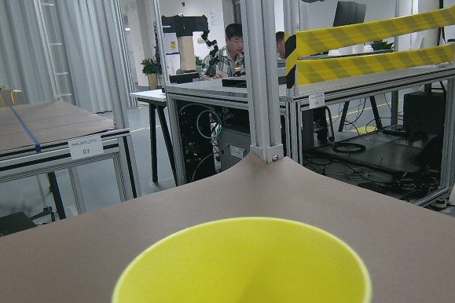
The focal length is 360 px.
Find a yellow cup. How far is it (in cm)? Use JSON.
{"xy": [244, 279], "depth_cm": 16.3}
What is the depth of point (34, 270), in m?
0.31
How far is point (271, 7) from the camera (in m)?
0.49
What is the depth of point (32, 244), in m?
0.36
